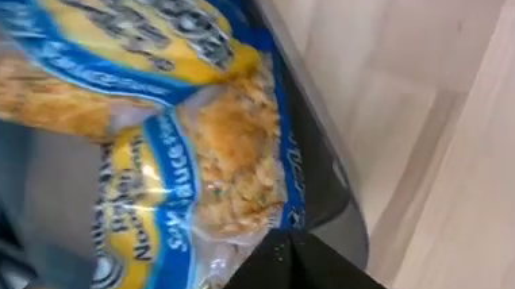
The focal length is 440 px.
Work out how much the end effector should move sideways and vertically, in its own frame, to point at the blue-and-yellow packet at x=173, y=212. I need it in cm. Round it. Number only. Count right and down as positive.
-4, 3
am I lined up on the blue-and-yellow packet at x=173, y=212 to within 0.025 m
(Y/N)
N
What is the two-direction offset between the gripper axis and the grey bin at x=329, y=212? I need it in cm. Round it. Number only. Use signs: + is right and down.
3, 5
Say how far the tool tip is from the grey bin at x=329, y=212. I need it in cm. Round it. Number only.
13
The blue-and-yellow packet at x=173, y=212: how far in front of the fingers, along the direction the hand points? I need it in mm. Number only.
78
